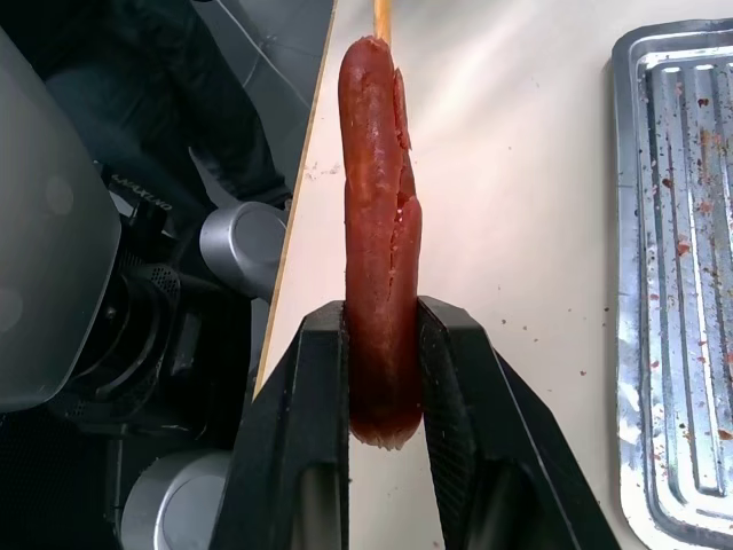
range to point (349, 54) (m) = 0.096
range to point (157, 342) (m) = 0.335
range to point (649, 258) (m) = 0.178
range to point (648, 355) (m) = 0.165
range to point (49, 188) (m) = 0.224
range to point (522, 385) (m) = 0.067
